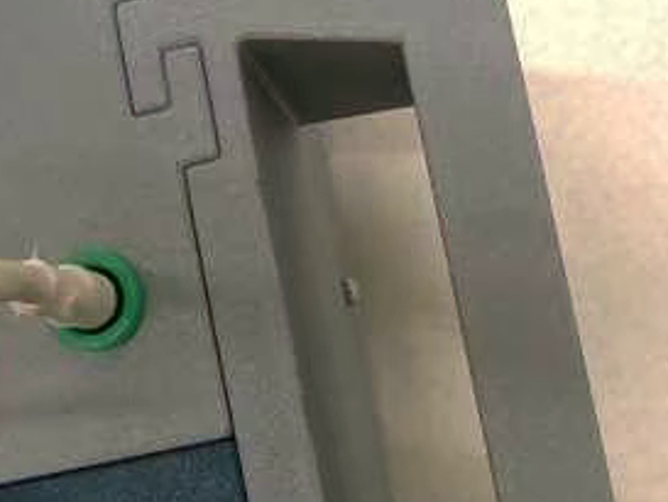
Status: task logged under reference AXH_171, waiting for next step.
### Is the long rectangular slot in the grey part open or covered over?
The slot is open, and you can see through it.

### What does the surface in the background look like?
It is a plain, pale beige or pinkish surface.

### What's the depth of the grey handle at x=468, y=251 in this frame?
13.5 cm

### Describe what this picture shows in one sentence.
A close-up shows a grey object with a long rectangular opening, a jigsaw-like seam, and a green ring with a pale, rope-like piece coming out of it, against a pale background.

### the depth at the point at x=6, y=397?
14.3 cm

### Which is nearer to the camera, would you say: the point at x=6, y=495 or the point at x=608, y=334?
The point at x=6, y=495

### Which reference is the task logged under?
The task is logged under reference AXH_171.

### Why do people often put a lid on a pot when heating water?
A lid keeps heat in, so the water boils sooner.

